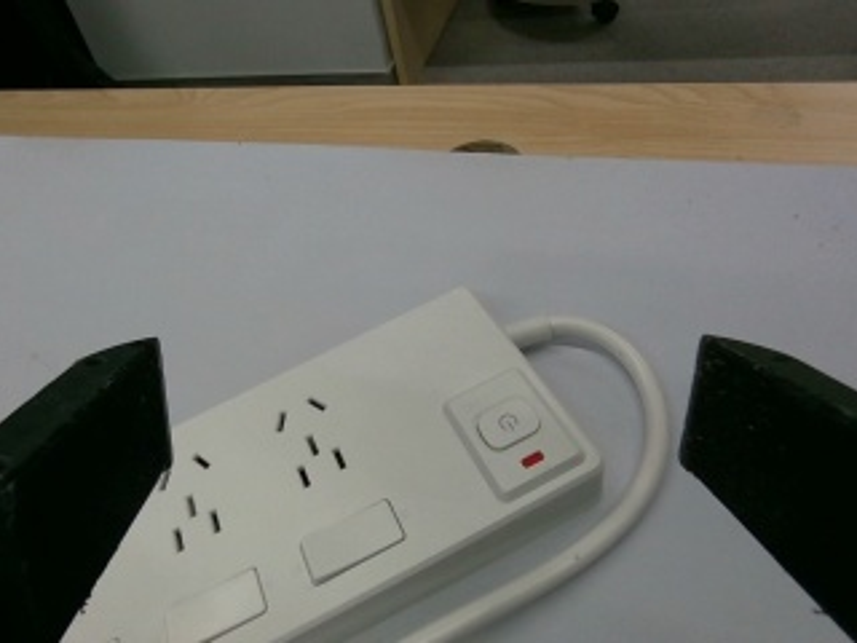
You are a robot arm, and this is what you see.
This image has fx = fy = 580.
Question: The white switch near x=344, y=542 is how far from the camera?
Answer: 170 millimeters, roughly.

Question: How far should the jaws open to grab the white switch near x=344, y=542?
Answer: Maybe 13 millimeters.

Question: how far away is the power strip from the camera in this shot
Answer: It's 182 millimeters away.

Question: How long is the white switch near x=344, y=542 in reality?
Answer: It measures roughly 28 millimeters.

